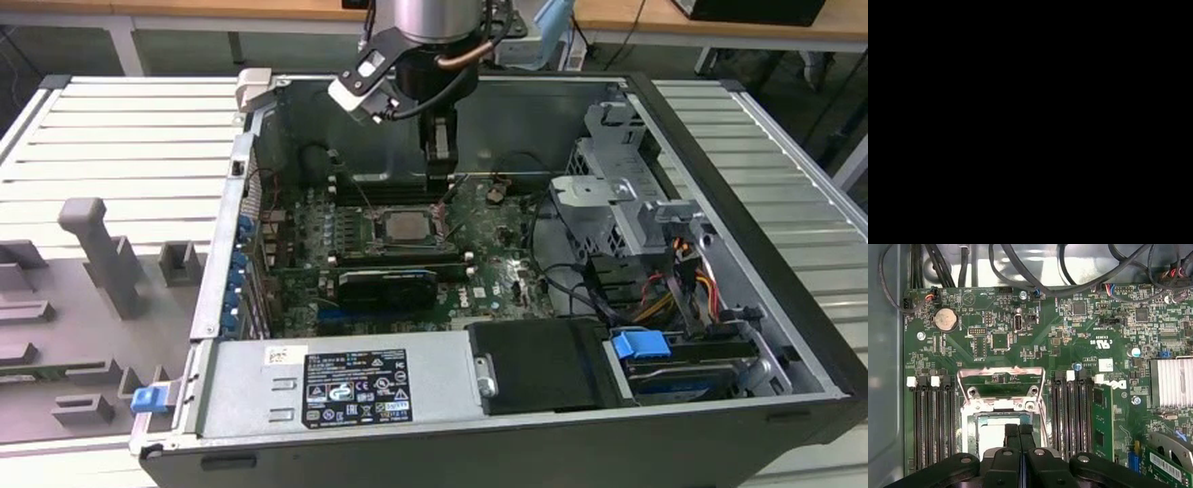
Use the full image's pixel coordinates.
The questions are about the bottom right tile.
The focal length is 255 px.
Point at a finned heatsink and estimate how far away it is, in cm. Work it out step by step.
Location: (1178, 382)
Edge pixels: (1178, 359), (1180, 407)
Span in the image = √((1180 - 1178)² + (407 - 359)²) = 48 px
Actual span ≈ 4.2 cm
Depth = focal length · actual span / span in the image = 255 · 4.2 / 48 = 22.3 cm
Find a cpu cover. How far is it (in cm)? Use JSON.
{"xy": [1002, 370], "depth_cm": 22.8}
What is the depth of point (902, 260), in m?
0.236
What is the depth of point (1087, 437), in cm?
22.3
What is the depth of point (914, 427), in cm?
22.5
